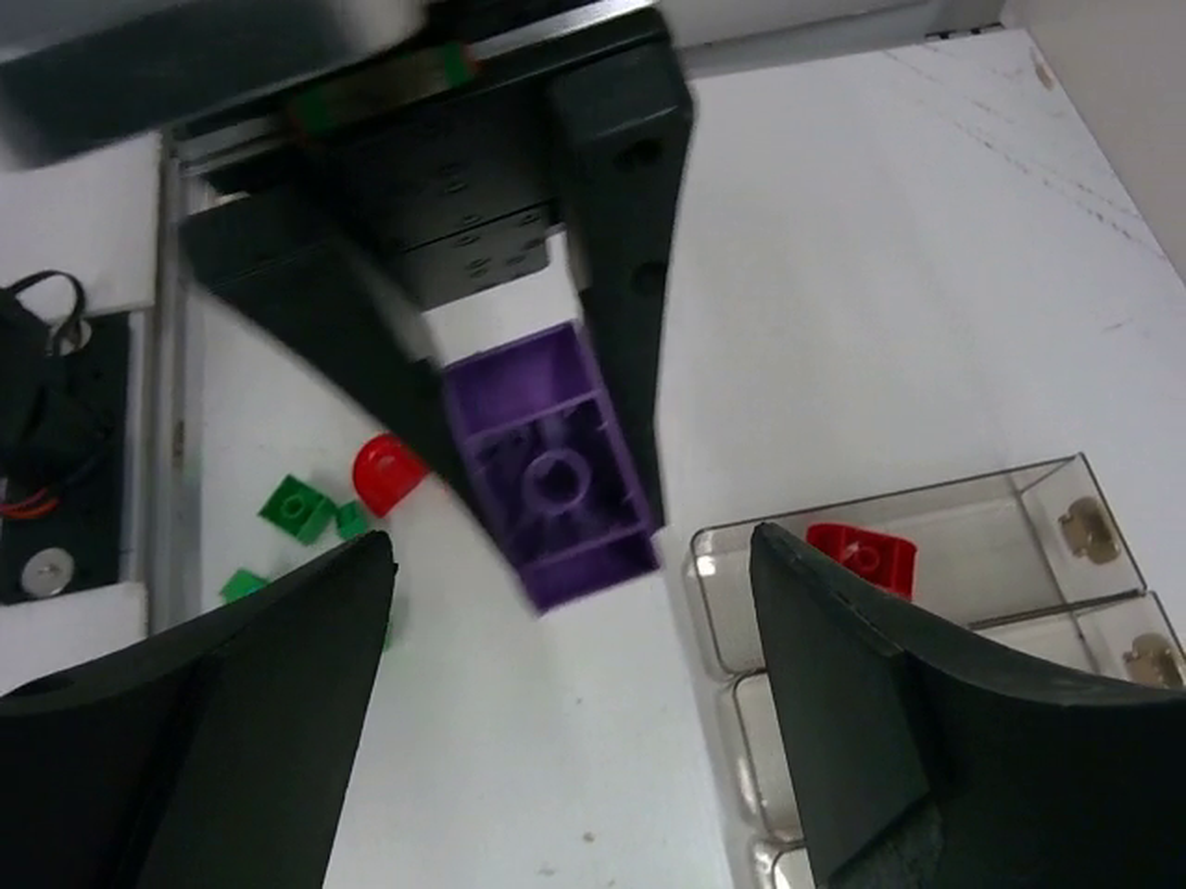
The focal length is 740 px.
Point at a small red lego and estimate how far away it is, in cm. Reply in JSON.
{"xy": [875, 556], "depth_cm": 40.7}
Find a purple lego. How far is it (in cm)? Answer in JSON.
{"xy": [538, 434], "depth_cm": 16.3}
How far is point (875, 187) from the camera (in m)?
0.556
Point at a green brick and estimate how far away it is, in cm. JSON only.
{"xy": [353, 517], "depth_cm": 44.7}
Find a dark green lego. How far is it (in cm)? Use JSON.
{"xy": [299, 508], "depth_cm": 45.1}
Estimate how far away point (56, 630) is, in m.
0.432
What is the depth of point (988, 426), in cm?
47.9
